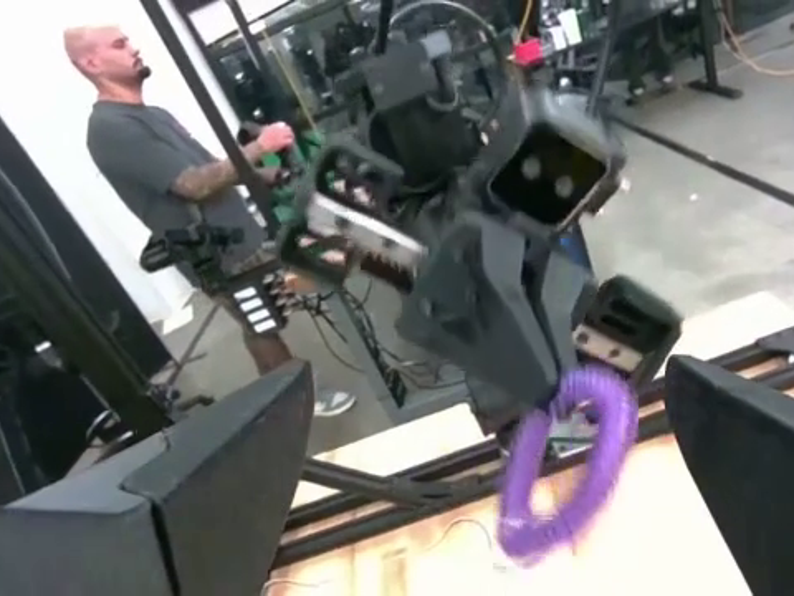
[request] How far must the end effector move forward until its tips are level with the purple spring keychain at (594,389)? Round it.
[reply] 4 centimeters
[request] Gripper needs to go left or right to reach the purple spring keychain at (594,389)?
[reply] right
